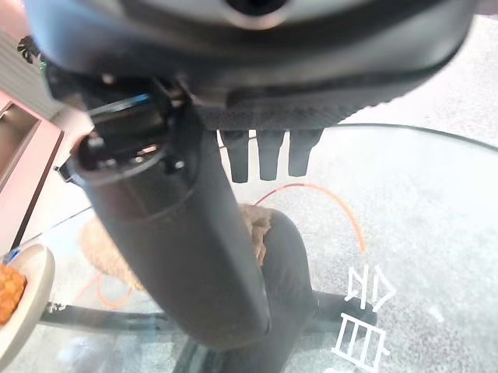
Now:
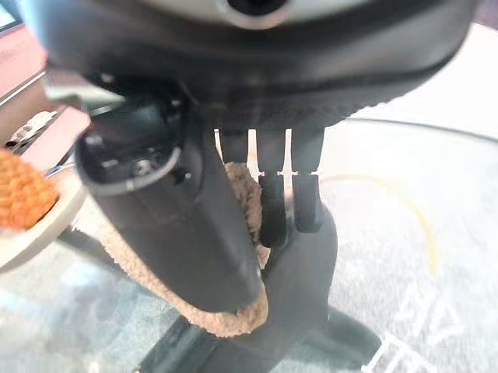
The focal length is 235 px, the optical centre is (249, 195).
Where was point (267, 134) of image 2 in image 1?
on the gripper
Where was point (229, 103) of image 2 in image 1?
on the gripper
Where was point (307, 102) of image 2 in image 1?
on the gripper
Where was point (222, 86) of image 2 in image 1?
on the gripper
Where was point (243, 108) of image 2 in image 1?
on the gripper
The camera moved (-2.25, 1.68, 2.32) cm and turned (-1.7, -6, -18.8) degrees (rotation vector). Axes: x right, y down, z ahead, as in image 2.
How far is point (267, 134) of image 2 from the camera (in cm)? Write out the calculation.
Same point in image 1: it moves with the camera, so can't triangulate
Depth ≈ 10.6 cm
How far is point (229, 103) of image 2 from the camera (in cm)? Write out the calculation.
Same point in image 1: it moves with the camera, so can't triangulate
Depth ≈ 6.1 cm
